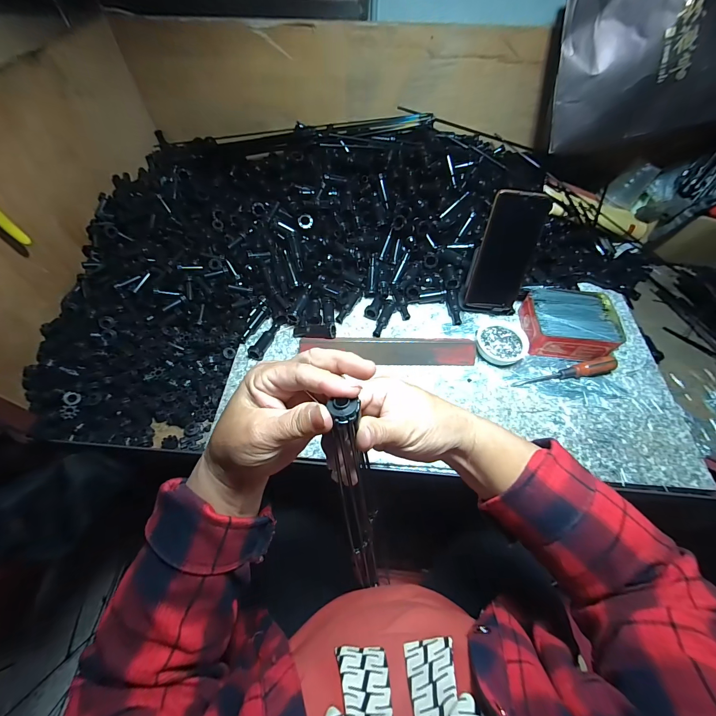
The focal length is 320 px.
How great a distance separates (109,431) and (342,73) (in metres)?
0.68

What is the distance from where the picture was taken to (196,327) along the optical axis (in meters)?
0.51

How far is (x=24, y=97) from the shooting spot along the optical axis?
0.41m

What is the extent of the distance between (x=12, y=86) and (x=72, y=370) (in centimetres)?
35.9

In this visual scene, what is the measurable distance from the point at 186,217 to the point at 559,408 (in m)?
0.69

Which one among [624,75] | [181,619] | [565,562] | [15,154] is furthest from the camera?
[624,75]

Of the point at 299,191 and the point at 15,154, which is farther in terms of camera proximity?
the point at 299,191

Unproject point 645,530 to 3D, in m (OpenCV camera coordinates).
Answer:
(0.230, 0.138, 0.253)

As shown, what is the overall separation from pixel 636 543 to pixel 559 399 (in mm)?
233

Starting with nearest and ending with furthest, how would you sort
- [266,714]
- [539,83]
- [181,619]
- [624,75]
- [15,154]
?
[266,714], [181,619], [15,154], [624,75], [539,83]

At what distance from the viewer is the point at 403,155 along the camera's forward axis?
602mm

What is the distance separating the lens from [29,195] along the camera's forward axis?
0.42m

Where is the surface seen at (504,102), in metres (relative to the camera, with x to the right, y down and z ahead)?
(0.267, -0.464, 0.581)

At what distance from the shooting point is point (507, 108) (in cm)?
58.7

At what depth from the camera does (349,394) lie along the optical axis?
194 millimetres

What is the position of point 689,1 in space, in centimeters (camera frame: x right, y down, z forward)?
(42.7, -45.7, 41.0)

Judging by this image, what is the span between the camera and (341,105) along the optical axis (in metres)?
0.59

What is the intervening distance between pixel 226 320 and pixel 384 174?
14.69 inches

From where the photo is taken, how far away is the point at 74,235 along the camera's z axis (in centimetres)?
49.0

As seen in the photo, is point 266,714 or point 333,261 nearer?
point 266,714

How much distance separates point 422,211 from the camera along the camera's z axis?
22.80 inches

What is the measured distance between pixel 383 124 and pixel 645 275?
587 mm

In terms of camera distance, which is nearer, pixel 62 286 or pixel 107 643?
pixel 107 643
